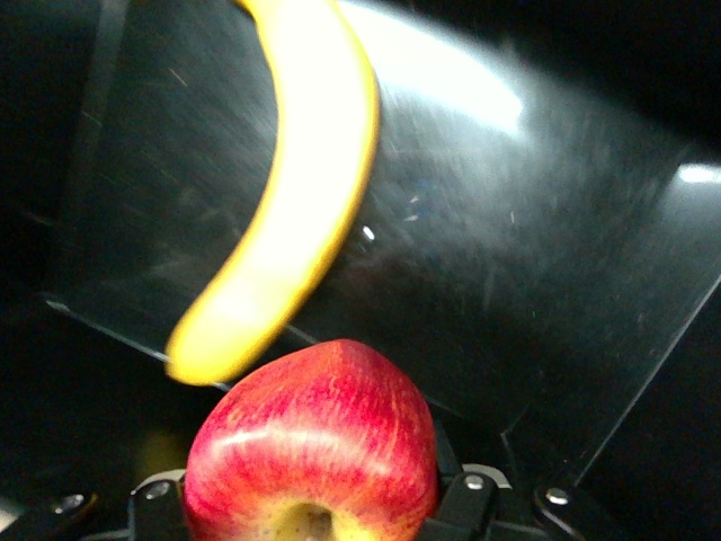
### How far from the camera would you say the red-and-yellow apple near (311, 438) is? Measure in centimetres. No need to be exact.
9 cm.

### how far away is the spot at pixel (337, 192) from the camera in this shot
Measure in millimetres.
172 mm.

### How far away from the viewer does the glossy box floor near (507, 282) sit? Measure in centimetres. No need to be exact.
20 cm.

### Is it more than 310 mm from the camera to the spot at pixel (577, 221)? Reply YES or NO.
NO.

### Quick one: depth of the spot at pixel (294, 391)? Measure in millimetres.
102 mm.

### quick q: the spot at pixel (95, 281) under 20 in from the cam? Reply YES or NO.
YES.

